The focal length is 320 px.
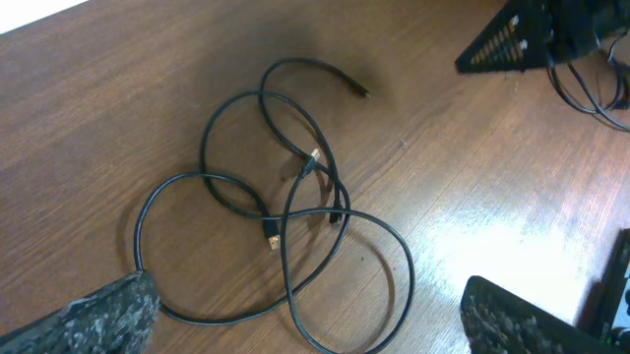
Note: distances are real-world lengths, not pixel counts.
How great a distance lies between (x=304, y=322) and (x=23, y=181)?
0.312 meters

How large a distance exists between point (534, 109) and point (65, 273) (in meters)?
0.673

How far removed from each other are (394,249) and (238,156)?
8.39 inches

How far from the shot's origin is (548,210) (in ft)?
1.504

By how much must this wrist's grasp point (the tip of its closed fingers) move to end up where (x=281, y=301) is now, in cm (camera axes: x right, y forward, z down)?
(-3.4, 22.9, 9.2)

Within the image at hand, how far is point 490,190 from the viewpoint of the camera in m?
0.446

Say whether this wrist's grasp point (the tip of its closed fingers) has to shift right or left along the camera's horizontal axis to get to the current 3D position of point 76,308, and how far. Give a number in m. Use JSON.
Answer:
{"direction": "left", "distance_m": 0.050}

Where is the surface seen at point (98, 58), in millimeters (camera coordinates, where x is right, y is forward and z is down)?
(-258, 376, -142)

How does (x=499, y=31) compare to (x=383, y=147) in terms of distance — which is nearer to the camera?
(x=499, y=31)

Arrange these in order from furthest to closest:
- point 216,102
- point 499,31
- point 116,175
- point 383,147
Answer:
1. point 383,147
2. point 216,102
3. point 116,175
4. point 499,31

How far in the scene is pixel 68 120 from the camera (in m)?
0.342

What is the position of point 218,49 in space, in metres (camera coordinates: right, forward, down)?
(-0.129, 0.421, -0.170)

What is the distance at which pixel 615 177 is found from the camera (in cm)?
51.9

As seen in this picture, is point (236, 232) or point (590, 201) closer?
point (236, 232)

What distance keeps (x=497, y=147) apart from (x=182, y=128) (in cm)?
44.2

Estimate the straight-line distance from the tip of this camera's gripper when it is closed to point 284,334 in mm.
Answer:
256

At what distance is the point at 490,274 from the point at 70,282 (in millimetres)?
458

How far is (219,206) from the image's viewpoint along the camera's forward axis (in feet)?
1.142

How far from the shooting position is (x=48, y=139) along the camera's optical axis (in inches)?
13.00

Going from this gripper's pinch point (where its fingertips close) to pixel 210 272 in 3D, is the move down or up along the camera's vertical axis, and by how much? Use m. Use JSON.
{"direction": "down", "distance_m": 0.062}

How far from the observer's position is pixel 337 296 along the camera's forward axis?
34.3cm

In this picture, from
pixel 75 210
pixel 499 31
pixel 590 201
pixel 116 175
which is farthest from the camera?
pixel 590 201

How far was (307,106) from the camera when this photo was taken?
42.2cm

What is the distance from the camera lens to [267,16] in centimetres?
46.3

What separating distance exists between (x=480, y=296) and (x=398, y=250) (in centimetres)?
30.1

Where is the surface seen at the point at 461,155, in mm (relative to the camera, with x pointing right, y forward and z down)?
(208, 456, -31)
